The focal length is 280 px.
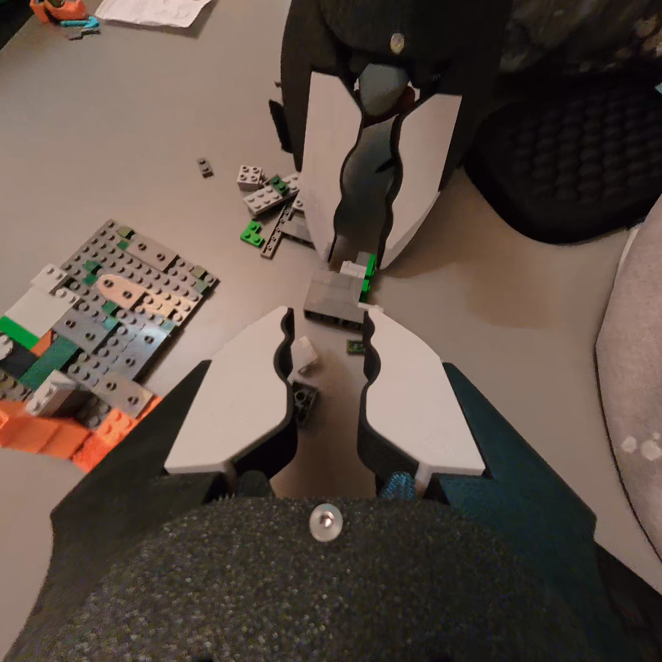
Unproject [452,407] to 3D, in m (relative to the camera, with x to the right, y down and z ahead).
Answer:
(0.034, 0.021, 0.077)

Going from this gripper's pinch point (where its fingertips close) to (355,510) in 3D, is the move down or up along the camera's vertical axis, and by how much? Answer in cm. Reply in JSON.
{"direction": "down", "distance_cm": 4.2}

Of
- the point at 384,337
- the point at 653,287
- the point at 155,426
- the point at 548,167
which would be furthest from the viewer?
the point at 548,167

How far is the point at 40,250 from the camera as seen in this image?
7.72 inches

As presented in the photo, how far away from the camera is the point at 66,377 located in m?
0.162

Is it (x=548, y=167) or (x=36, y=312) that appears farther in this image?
(x=548, y=167)

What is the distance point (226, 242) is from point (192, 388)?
149 millimetres

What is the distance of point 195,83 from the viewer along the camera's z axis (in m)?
0.252

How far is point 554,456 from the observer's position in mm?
160

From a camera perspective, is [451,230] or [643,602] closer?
[643,602]

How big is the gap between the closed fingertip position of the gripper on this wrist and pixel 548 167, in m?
0.202

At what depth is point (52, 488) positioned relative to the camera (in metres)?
0.150

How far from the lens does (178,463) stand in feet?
0.202

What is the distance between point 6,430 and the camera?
128 millimetres

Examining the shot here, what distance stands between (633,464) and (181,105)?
407 mm

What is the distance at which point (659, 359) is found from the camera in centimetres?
14.7

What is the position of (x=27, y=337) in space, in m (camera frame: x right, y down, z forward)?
(-0.185, 0.004, 0.169)

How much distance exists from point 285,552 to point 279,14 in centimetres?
43.7

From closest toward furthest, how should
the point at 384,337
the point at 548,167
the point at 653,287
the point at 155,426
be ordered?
1. the point at 155,426
2. the point at 384,337
3. the point at 653,287
4. the point at 548,167

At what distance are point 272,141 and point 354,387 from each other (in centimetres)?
21.1

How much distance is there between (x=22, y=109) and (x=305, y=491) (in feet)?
1.261

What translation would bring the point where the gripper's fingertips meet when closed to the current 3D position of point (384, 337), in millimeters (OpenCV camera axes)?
(21, 12, -39)

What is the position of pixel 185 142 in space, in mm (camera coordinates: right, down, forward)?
(-120, -156, 230)

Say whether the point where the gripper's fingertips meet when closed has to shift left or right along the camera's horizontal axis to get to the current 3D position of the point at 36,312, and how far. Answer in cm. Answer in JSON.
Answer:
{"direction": "left", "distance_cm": 18.4}

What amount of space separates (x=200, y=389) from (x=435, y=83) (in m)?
0.171

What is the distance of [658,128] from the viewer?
0.705 feet

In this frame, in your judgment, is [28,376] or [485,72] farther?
[28,376]
